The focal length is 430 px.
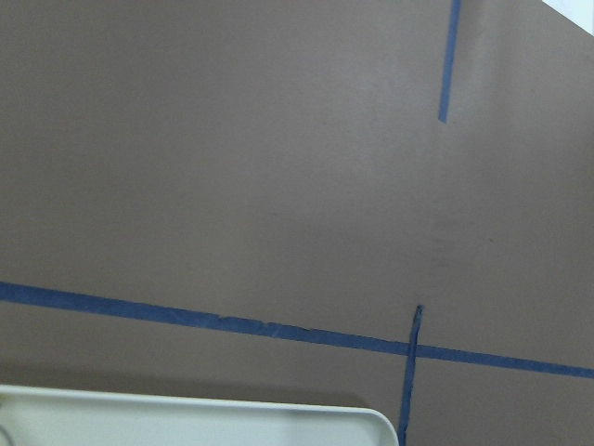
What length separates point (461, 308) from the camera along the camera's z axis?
15.03 inches

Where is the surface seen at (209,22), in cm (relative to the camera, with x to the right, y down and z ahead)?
(-6.2, -14.3, 30.5)

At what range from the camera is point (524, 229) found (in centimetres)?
43.0

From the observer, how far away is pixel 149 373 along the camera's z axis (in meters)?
0.264

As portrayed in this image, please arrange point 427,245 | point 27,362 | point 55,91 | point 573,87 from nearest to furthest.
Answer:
1. point 27,362
2. point 55,91
3. point 427,245
4. point 573,87

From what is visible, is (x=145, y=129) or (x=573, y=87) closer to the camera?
(x=145, y=129)

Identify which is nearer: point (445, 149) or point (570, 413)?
point (445, 149)

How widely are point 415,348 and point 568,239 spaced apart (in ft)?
0.774

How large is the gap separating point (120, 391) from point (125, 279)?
0.217 ft

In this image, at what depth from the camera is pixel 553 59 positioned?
481 millimetres

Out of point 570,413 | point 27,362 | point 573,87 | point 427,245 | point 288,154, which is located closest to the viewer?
point 27,362

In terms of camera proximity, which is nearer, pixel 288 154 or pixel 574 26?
pixel 288 154

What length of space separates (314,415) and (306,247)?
0.119 metres

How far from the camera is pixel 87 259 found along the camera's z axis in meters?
0.256

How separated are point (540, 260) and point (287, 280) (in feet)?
0.926

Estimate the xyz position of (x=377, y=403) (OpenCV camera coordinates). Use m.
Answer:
(0.061, 0.137, 0.333)

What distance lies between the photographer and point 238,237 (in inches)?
11.74

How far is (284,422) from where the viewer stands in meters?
0.296

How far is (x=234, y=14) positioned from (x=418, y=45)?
6.84 inches

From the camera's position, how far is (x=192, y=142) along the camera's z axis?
29.1cm

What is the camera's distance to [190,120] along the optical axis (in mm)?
292

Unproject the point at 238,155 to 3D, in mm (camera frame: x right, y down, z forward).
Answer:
(-41, -49, 305)

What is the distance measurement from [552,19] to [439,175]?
0.269 m
